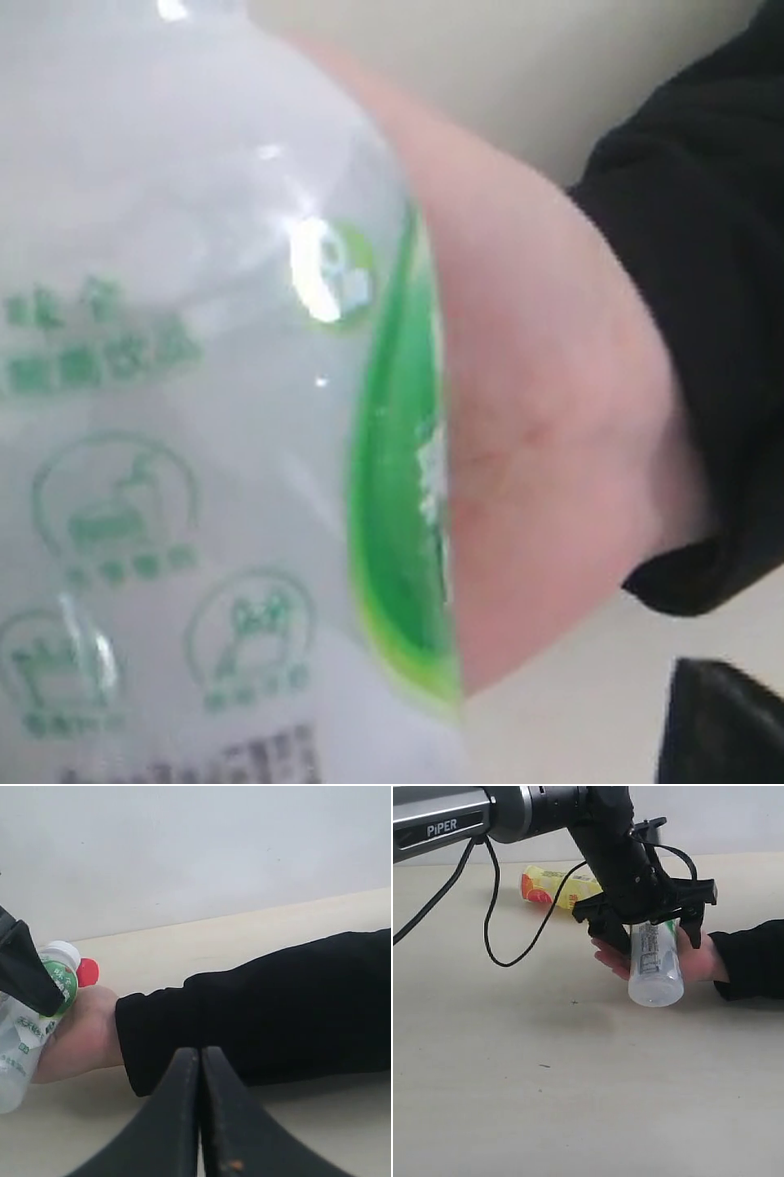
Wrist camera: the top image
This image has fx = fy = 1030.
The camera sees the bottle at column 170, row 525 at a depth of 3 inches.
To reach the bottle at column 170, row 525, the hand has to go left.
